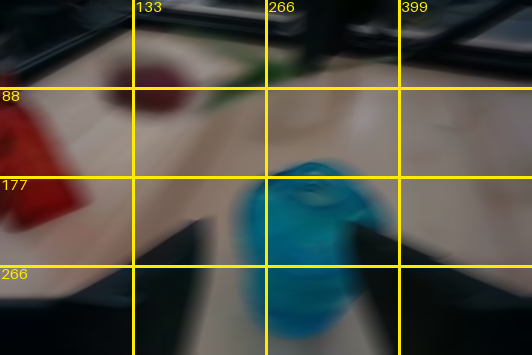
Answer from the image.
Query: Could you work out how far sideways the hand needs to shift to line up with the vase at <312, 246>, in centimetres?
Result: right by 1.8 cm
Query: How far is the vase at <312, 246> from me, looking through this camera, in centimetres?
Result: 14.7 cm
